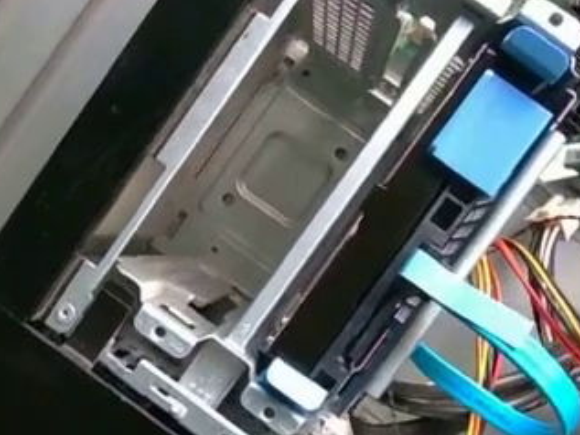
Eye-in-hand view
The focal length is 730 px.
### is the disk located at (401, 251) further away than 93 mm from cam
yes

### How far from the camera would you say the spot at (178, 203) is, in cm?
about 34.5 cm

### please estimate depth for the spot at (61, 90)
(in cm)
about 35.8 cm

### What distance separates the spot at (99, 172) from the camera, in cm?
about 17.6 cm

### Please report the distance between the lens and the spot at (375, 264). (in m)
about 0.193 m

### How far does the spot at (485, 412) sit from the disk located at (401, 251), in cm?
about 7.0 cm

